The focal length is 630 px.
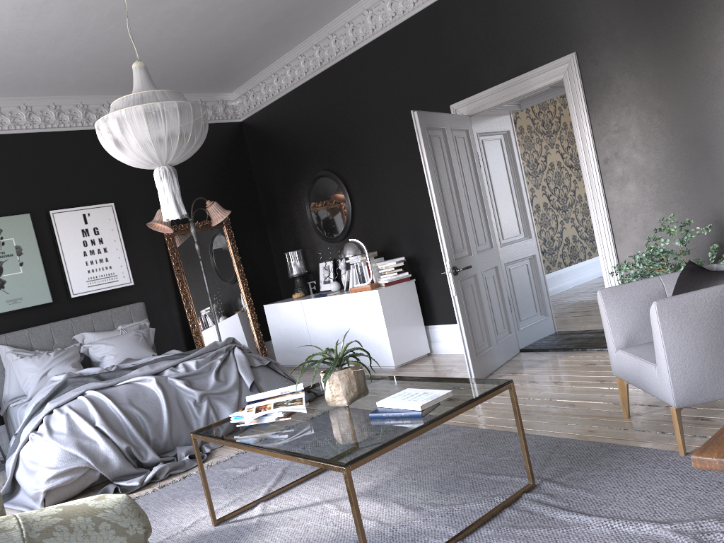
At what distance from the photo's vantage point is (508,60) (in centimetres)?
562

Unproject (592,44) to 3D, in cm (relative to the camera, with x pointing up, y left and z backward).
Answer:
(192, -184, -501)

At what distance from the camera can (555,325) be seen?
21.9 feet

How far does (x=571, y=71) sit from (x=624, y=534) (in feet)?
12.7

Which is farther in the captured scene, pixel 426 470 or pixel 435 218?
pixel 435 218

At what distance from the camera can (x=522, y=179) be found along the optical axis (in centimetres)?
656

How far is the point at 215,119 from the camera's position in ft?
29.1

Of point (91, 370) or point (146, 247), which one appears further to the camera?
point (146, 247)

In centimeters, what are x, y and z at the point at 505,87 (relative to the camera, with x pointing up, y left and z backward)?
(178, -130, -566)

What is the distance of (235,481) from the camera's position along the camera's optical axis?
4.26 meters

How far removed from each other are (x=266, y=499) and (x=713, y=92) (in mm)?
4099

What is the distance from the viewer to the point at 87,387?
5.34 metres

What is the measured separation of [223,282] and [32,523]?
743 centimetres

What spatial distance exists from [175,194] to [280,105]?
13.9 ft

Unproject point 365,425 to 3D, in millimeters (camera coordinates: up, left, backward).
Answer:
(-650, -18, -2885)

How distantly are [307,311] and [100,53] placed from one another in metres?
3.61

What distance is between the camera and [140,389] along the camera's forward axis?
5.29 m

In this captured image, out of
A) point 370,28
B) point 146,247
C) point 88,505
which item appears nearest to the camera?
point 88,505

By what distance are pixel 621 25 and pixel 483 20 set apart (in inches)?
52.6

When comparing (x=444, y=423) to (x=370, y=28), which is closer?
(x=444, y=423)

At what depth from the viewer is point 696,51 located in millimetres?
4461

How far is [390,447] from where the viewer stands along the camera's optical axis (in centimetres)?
257

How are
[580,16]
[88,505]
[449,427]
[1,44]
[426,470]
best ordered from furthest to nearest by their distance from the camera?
[1,44] → [580,16] → [449,427] → [426,470] → [88,505]
